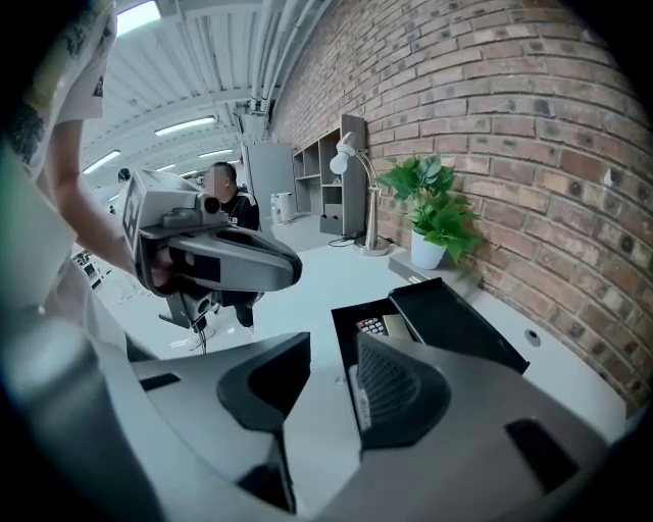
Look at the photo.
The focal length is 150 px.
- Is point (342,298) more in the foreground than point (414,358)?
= no
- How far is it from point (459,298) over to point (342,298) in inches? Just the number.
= 10.4
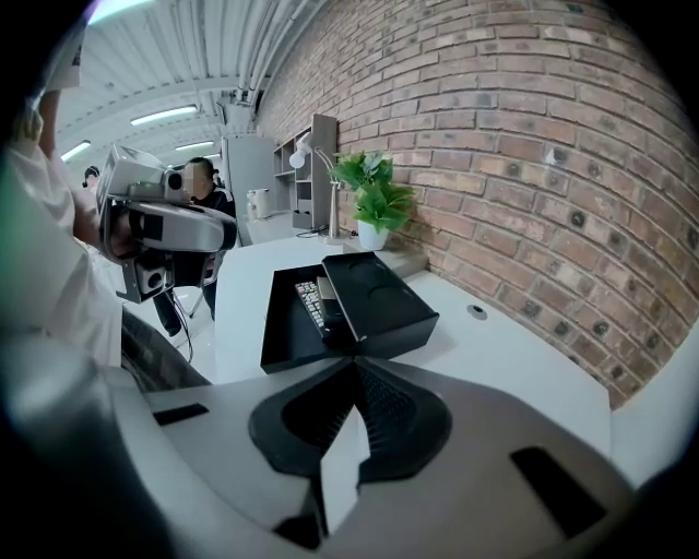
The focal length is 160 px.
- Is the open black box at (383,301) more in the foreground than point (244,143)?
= yes
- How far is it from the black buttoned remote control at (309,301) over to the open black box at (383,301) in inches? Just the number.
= 5.9
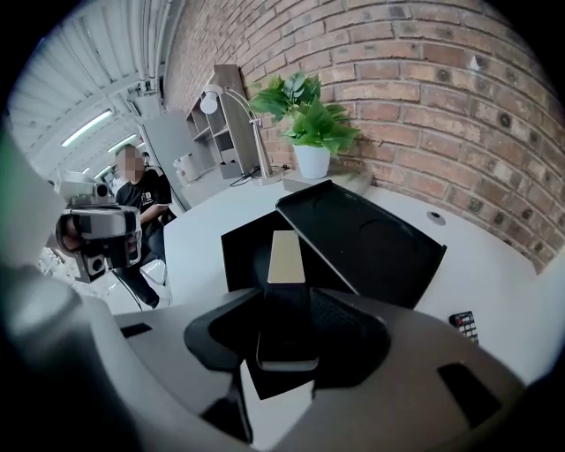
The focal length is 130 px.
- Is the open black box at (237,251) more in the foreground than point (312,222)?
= no
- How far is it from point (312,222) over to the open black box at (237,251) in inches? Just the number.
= 6.0
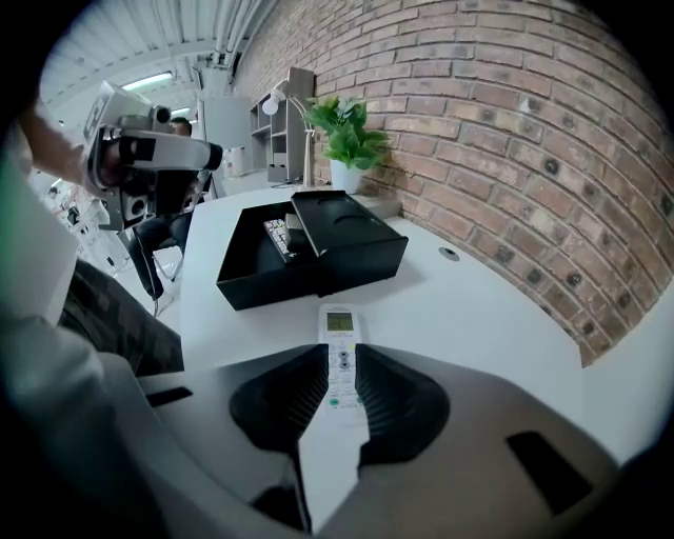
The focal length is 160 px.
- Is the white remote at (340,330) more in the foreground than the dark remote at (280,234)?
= yes
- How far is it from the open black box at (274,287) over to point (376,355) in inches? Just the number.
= 6.1
